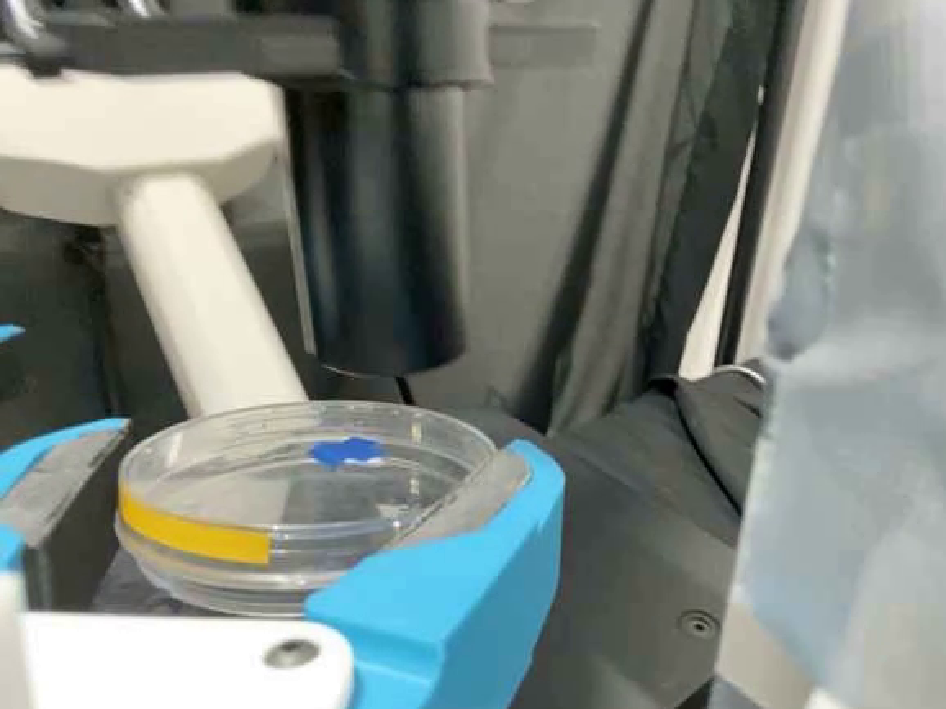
Width of the black cylinder at pixel column 377, row 154 please.
(A) 4.2 centimetres
(B) 2.6 centimetres
Answer: A
How long is the black cylinder at pixel column 377, row 154 in actual size?
(A) 3.2 centimetres
(B) 14.8 centimetres
(C) 6.9 centimetres
(D) 31.8 centimetres
Answer: C
